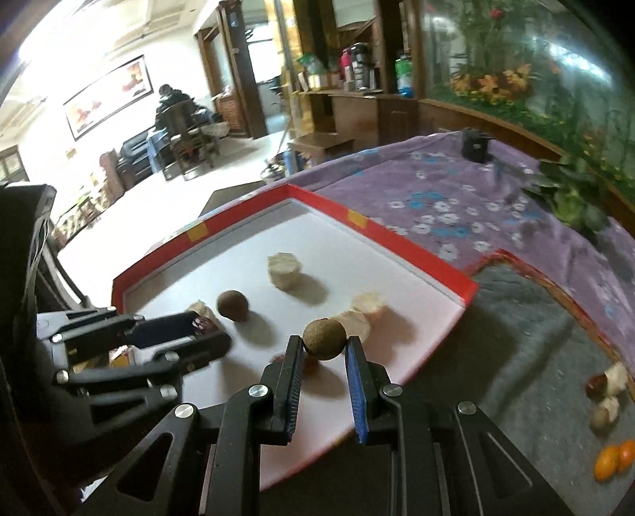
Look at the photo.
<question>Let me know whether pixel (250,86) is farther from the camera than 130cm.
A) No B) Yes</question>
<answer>B</answer>
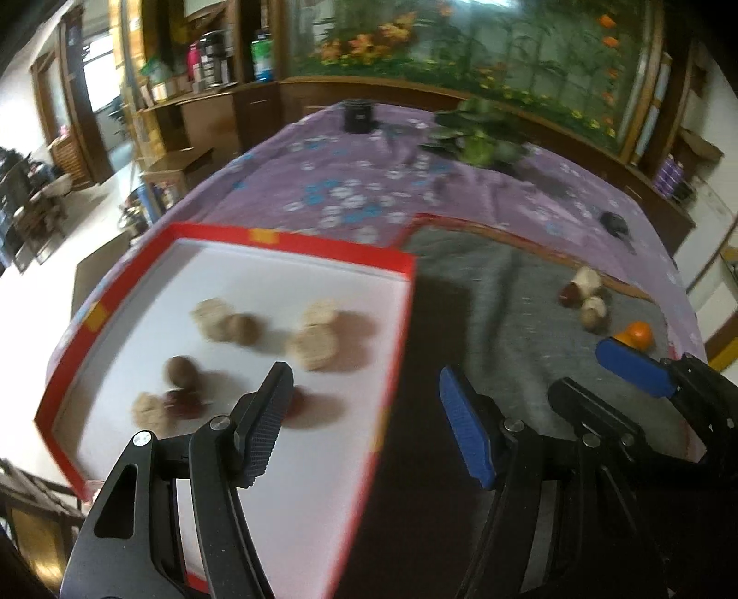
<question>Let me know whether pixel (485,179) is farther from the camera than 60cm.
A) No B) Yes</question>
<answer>A</answer>
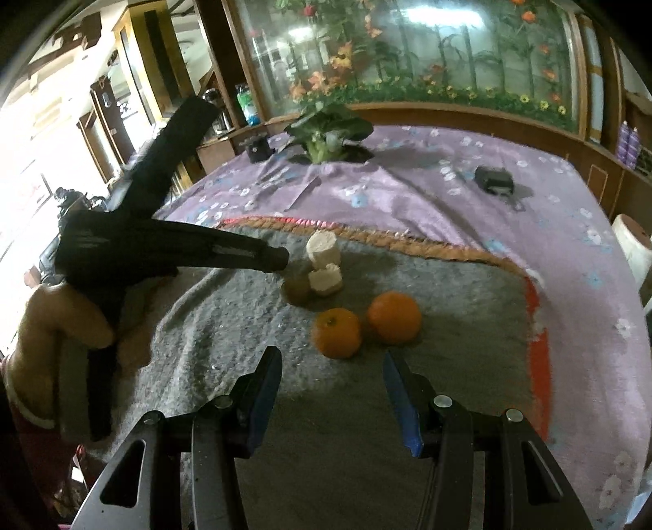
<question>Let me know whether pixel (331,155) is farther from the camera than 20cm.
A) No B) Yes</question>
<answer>B</answer>
